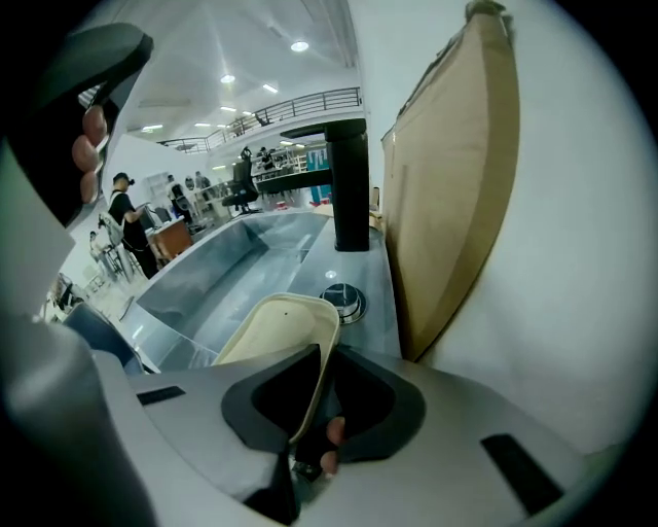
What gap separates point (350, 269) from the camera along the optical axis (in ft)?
0.658

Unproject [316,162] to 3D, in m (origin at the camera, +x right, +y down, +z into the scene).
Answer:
(-0.214, -1.604, 2.149)

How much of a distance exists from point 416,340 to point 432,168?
152 mm

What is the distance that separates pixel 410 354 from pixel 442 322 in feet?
0.213

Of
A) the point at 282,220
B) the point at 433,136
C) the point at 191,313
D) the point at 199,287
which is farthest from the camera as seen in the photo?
the point at 282,220

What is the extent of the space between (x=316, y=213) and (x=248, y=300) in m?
0.290

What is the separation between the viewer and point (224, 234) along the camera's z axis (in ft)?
1.425

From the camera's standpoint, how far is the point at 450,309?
86 millimetres

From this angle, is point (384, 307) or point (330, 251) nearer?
point (384, 307)

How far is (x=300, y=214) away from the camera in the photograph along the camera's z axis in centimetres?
44.6

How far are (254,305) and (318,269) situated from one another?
0.720 ft

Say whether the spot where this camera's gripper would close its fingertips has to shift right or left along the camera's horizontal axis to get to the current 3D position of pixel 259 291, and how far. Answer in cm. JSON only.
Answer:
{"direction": "left", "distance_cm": 16.9}

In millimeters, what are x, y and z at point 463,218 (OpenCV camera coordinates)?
(74, -26, 69)

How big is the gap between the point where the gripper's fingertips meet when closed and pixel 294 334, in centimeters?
2.6

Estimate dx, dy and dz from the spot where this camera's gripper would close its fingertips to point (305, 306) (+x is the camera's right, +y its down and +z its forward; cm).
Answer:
(-1.4, -1.7, 2.6)

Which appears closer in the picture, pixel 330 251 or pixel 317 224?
pixel 330 251

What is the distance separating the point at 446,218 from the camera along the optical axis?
0.087m

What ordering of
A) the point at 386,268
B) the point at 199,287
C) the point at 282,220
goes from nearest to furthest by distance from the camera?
the point at 386,268
the point at 199,287
the point at 282,220

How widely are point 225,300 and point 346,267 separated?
1.090 feet

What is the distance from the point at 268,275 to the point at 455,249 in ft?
1.382

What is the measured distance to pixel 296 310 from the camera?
0.132 metres

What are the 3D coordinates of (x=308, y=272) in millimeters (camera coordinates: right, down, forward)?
(-28, 9, 204)

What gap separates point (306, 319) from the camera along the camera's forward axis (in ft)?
0.414

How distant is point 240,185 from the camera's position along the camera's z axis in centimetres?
204.0

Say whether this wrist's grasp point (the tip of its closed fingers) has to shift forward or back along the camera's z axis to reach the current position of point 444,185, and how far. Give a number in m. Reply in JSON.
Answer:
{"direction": "back", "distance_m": 0.021}

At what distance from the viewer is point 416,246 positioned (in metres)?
0.148

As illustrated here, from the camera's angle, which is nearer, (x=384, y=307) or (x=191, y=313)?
(x=384, y=307)
